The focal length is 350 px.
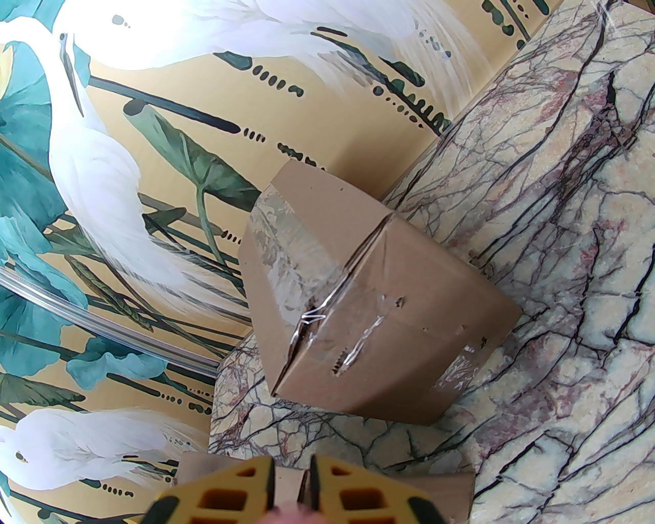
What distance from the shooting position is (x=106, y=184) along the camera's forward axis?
502 mm

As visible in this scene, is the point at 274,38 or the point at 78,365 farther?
the point at 78,365

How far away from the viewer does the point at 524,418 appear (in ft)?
0.618

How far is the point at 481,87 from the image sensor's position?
14.68 inches

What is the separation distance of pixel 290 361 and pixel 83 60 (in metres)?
0.487

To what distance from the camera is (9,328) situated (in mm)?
605

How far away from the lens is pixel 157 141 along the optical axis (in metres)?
0.454

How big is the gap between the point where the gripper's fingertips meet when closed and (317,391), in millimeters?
119

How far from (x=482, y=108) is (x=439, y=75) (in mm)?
75

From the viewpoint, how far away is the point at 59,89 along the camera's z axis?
0.372 meters

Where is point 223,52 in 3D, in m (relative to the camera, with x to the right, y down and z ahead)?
(-0.090, -0.271, 0.367)

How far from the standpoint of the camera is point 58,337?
69.1 cm

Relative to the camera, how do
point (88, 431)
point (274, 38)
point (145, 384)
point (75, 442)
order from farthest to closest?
point (145, 384) > point (88, 431) > point (75, 442) > point (274, 38)

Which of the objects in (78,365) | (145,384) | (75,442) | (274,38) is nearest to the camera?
(274,38)

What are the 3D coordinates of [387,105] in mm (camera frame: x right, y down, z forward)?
(125, -217, 416)

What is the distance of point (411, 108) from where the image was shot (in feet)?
1.362

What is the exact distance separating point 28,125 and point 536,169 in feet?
2.352

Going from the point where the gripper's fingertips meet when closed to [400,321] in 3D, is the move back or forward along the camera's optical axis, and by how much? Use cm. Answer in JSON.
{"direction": "forward", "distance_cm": 10.6}

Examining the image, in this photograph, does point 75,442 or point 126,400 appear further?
point 126,400

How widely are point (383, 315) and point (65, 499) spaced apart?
77.2cm

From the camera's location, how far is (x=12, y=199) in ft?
1.654

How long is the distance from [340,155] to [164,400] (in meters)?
0.702

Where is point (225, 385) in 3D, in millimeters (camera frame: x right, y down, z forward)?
(-156, 273, 737)

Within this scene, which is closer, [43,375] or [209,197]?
[209,197]

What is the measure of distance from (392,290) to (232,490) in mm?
145

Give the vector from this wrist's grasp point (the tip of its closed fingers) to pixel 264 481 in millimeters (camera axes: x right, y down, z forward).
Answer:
(-9, 1, -22)

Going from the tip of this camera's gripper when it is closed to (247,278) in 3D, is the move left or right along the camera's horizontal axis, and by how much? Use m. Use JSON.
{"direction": "left", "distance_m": 0.046}
